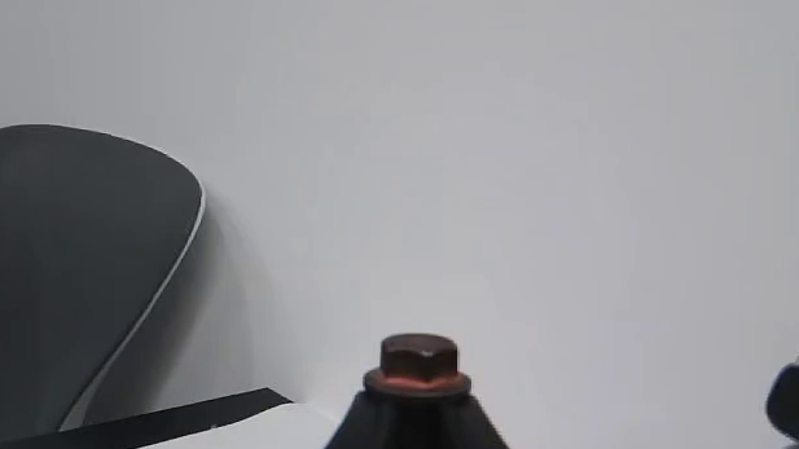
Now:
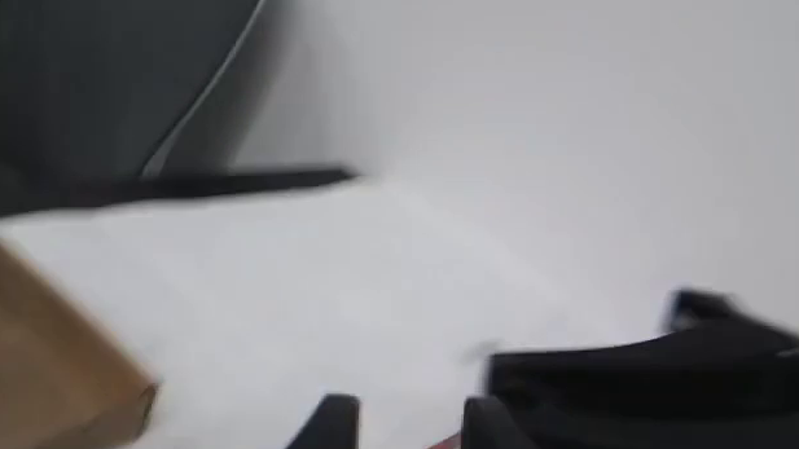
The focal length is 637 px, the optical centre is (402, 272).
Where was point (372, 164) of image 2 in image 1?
[295, 383]
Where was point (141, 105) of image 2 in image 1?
[64, 356]
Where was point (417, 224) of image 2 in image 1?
hidden
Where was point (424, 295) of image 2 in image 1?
out of view
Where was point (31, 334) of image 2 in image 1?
out of view
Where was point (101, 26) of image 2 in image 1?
[26, 287]
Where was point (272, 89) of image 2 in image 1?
[195, 324]
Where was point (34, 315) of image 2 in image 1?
out of view
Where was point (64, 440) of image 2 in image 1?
out of view
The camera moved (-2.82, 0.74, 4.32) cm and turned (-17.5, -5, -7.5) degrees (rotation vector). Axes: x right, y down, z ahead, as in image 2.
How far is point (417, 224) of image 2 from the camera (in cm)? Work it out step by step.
Same point in image 1: hidden, so can't triangulate
Estimated depth ≈ 76.4 cm
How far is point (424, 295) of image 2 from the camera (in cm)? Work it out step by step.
Same point in image 1: out of view, so can't triangulate
Estimated depth ≈ 61.3 cm
